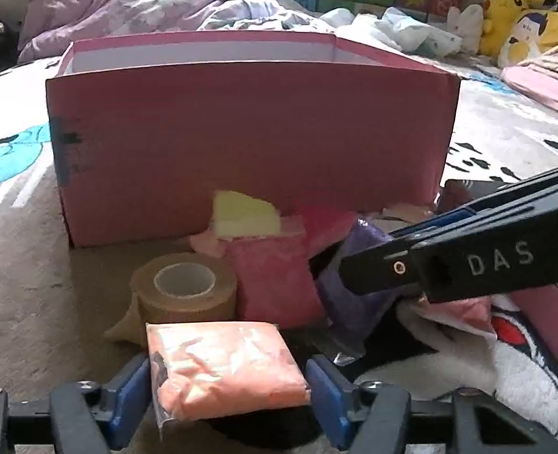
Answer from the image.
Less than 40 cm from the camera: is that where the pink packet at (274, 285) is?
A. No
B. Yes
B.
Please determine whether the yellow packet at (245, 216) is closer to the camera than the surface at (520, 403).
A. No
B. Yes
A.
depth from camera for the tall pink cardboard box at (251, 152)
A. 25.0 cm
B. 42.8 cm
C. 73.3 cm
A.
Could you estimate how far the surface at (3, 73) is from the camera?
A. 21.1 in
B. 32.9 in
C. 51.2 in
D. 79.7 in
B.
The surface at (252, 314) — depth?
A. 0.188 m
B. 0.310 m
A.
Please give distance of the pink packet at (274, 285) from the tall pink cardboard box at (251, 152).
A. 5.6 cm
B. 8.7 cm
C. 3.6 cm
B.
